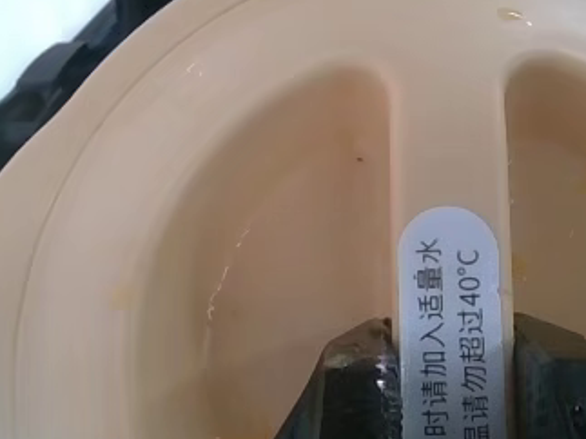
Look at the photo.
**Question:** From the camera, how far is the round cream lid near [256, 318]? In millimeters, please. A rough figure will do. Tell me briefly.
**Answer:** 118 mm from the camera.

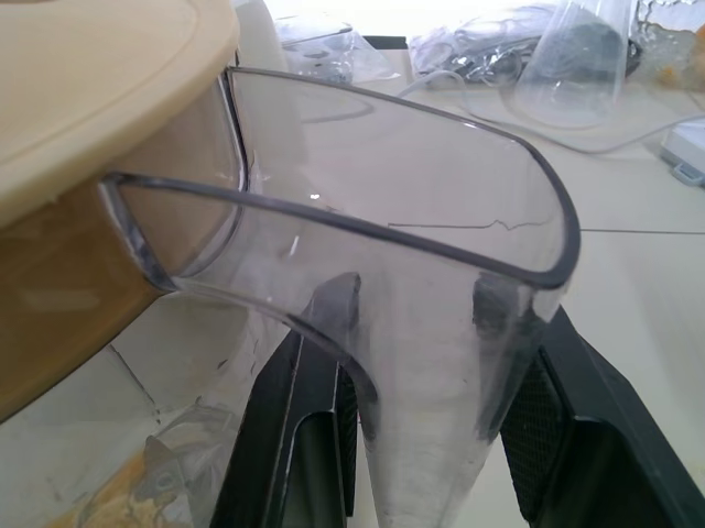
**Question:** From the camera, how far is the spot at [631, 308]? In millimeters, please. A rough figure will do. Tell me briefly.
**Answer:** 247 mm from the camera.

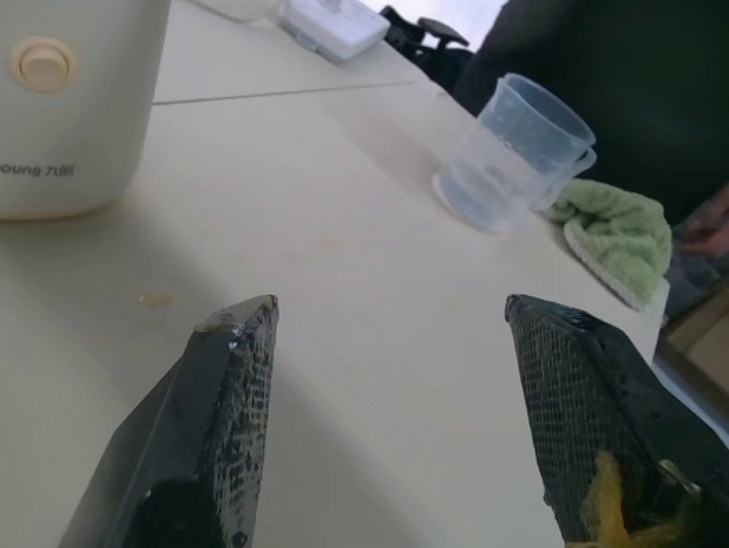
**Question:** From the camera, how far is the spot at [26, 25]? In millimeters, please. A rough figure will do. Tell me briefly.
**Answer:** 174 mm from the camera.

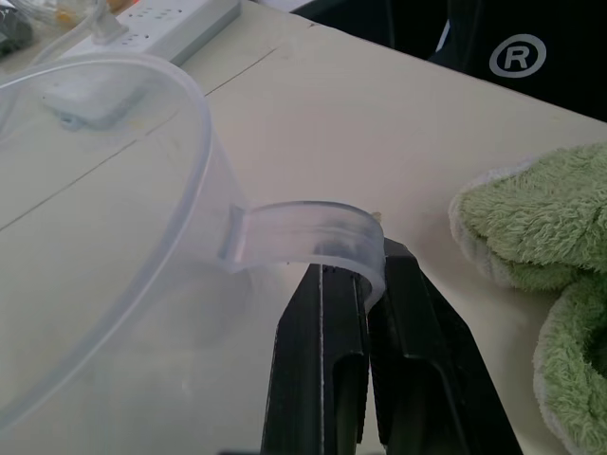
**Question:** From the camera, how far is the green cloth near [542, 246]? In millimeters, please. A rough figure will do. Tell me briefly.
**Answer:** 116 mm from the camera.

